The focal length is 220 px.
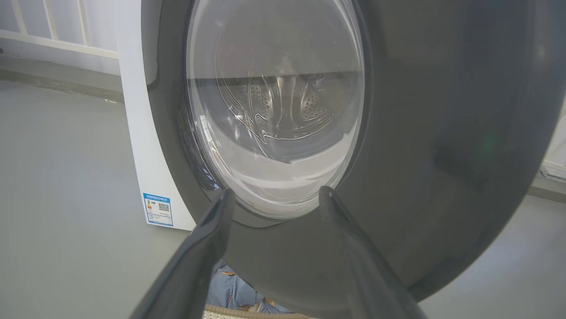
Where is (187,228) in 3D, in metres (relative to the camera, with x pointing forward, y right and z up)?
(0.579, -0.252, -0.195)

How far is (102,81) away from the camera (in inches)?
47.69

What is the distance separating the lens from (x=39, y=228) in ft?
1.67

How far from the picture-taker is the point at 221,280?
0.45 metres

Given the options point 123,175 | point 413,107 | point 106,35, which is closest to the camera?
point 413,107

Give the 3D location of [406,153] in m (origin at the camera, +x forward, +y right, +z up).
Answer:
(0.142, 0.080, 0.001)

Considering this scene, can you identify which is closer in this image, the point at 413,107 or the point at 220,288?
the point at 413,107

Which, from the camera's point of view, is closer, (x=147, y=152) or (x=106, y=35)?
(x=147, y=152)

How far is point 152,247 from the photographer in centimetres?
54.7

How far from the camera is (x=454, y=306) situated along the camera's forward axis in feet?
1.95

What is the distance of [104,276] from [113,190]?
29.1cm

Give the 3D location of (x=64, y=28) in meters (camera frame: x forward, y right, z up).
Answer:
(1.071, -1.142, 0.666)

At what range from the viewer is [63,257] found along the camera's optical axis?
1.553 ft

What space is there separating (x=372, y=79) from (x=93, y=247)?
2.252 feet

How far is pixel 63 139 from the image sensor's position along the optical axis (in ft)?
2.69

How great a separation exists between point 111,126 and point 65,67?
2.391 ft

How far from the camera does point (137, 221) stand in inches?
23.63

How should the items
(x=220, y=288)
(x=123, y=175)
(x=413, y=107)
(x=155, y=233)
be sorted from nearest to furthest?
(x=413, y=107), (x=220, y=288), (x=155, y=233), (x=123, y=175)

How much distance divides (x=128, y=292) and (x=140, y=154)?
0.29 m

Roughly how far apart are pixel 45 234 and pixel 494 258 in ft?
4.68

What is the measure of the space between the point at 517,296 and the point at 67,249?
1303mm

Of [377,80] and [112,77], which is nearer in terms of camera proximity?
[377,80]

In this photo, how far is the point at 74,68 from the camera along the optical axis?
127.2cm
